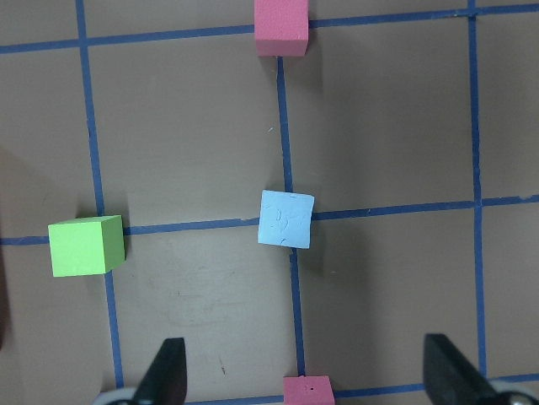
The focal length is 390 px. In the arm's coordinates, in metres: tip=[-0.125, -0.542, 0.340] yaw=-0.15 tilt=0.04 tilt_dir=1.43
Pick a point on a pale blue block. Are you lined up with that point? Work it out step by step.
Pale blue block: pixel (285, 211)
Where the gripper would land: (282, 236)
Offset right in the image ≈ 0.003 m
Offset up in the image ≈ 0.030 m
Image right, in the arm's axes = (cos(yaw), sin(yaw)) = (cos(-0.15), sin(-0.15)) = (0.989, -0.149)
Image up, in the arm's axes = (-sin(yaw), cos(yaw)) = (0.149, 0.989)
Move = offset right × image right + offset up × image up = 0.003 × (0.989, -0.149) + 0.030 × (0.149, 0.989) = (0.007, 0.029) m
Goal = tip + move = (-0.125, -0.542) + (0.007, 0.029) = (-0.118, -0.513) m
Length of the move = √(0.007² + 0.029²) = 0.030 m
Lined up (within 0.02 m)? 0.030 ≥ 0.02, so no
